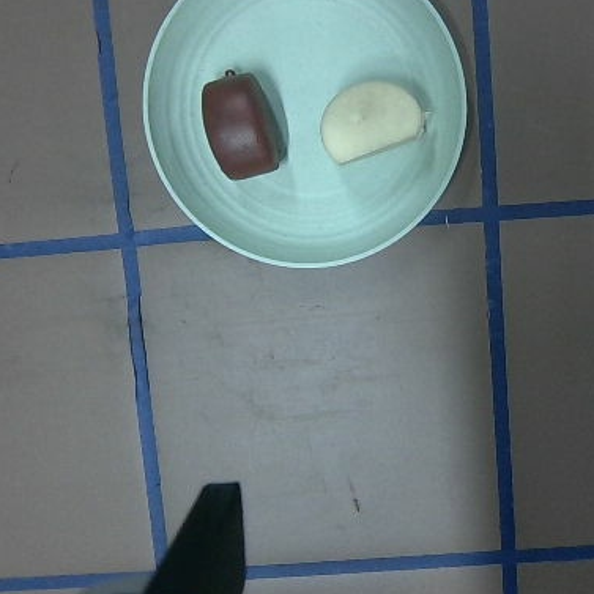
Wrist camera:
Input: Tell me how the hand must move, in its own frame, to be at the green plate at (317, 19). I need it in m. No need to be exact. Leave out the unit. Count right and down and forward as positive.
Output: (-0.07, -0.16, 0.32)
